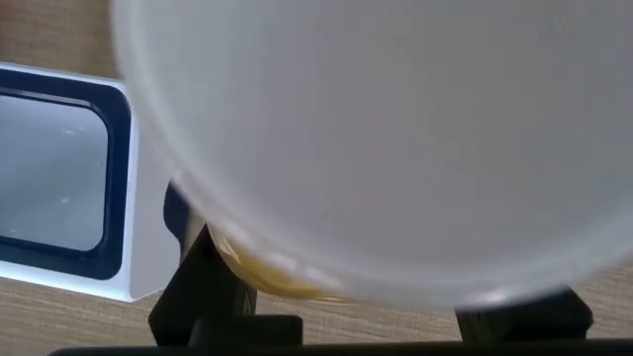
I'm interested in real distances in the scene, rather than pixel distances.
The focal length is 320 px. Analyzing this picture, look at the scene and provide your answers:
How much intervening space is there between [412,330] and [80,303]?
8.06 inches

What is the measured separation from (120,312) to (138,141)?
12.7cm

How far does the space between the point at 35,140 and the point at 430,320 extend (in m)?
0.217

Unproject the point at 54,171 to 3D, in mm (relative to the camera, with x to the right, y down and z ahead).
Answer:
(-116, -2, 144)

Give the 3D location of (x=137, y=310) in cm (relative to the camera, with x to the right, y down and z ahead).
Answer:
(-11.0, 8.3, 20.0)

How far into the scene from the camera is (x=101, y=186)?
14.2 centimetres

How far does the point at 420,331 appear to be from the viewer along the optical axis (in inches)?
7.26

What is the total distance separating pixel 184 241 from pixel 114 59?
0.126 meters

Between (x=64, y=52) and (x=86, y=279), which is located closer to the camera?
(x=86, y=279)

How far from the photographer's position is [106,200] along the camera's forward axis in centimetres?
14.0

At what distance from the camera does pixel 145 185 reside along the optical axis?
14.5cm

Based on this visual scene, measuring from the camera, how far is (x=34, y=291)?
8.14 inches

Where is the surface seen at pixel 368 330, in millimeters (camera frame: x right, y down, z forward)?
(30, 89, 187)

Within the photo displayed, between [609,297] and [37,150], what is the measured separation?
294 millimetres

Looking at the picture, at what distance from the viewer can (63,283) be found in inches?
5.78

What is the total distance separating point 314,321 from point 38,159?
0.160m

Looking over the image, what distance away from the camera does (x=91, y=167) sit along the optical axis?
0.141 meters

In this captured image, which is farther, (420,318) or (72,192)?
(420,318)

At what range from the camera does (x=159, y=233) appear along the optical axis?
16.2cm

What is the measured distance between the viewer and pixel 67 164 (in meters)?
0.143
